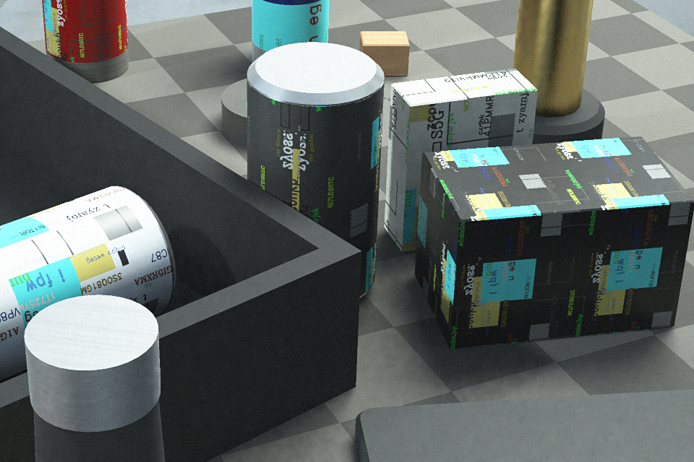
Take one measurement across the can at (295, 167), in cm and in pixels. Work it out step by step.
Actual size: about 6.5 cm
Endpoints: (247, 165), (379, 172)
Size in the image = sqrt((379 - 247)^2 + (172 - 165)^2) = 132 px
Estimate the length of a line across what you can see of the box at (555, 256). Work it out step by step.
Actual size: about 9.9 cm
Endpoints: (547, 143), (561, 337)
Size in the image = sqrt((561 - 547)^2 + (337 - 143)^2) = 195 px
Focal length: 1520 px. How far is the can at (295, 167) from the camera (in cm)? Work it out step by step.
Depth = focal length * actual size / size in the image = 1520 * 6.5 / 132 = 74.8 cm
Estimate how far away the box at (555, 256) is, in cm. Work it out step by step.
Depth = focal length * actual size / size in the image = 1520 * 9.9 / 195 = 77.2 cm
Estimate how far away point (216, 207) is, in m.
0.732
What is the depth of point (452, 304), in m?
0.728
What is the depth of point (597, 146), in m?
0.772
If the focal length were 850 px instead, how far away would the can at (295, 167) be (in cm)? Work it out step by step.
Depth = focal length * actual size / size in the image = 850 * 6.5 / 132 = 41.9 cm
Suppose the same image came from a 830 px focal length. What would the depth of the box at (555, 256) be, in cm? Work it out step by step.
Depth = focal length * actual size / size in the image = 830 * 9.9 / 195 = 42.1 cm
